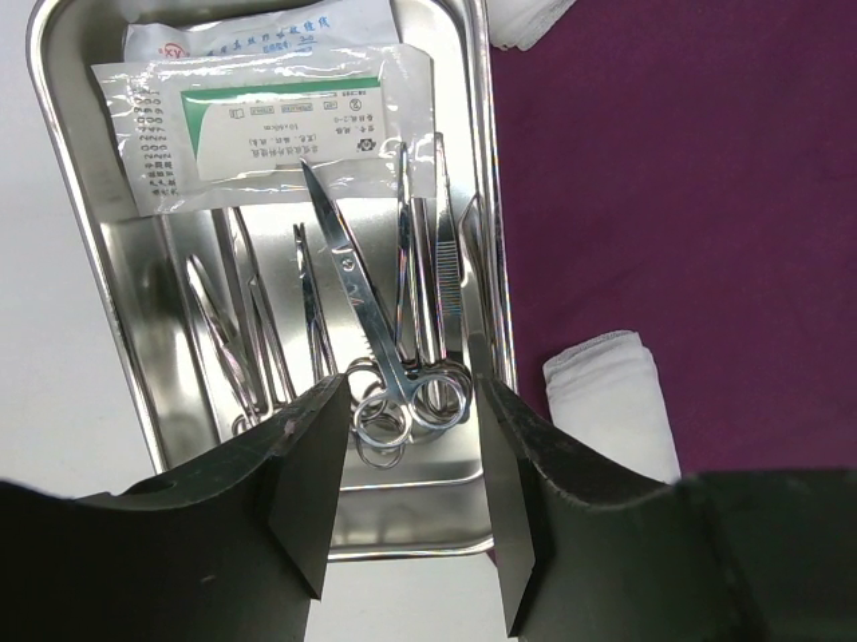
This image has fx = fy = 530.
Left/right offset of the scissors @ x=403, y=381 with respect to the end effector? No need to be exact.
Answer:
7 mm left
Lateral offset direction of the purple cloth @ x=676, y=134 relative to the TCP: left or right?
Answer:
right
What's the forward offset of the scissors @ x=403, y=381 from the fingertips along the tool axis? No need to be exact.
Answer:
53 mm
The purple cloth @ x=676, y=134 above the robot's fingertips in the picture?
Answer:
yes
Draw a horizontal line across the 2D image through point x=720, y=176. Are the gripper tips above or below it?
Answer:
below
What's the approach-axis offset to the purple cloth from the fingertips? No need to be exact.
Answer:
116 mm
